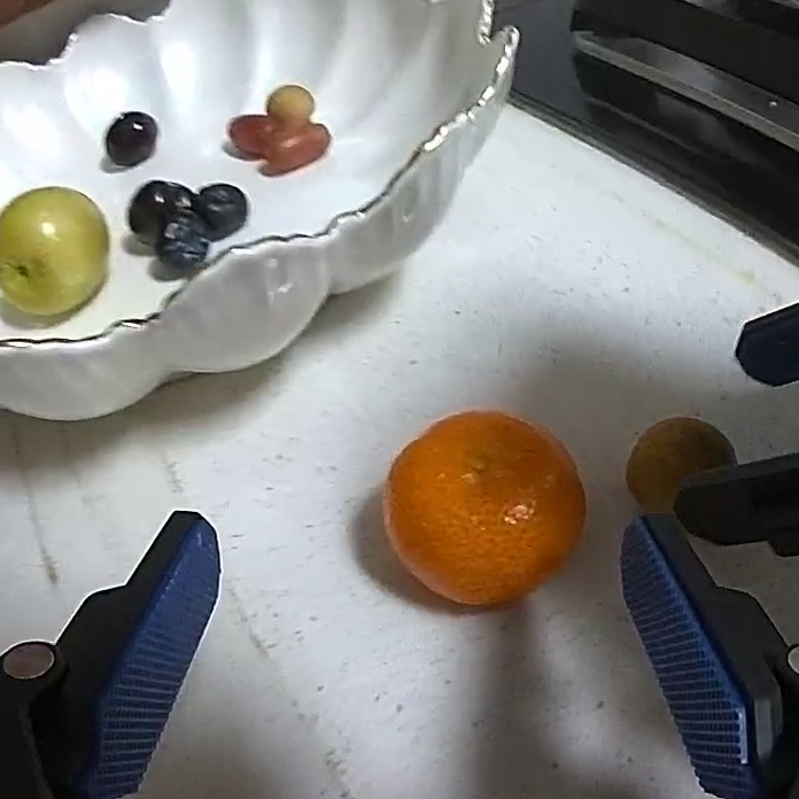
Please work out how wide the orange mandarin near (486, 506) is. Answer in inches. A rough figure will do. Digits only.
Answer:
2
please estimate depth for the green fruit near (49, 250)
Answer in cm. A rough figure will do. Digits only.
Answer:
22
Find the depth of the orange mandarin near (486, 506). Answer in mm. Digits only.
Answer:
143
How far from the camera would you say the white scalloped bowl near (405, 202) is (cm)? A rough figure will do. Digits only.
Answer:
18
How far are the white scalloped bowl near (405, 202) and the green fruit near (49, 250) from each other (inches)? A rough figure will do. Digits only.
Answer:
5
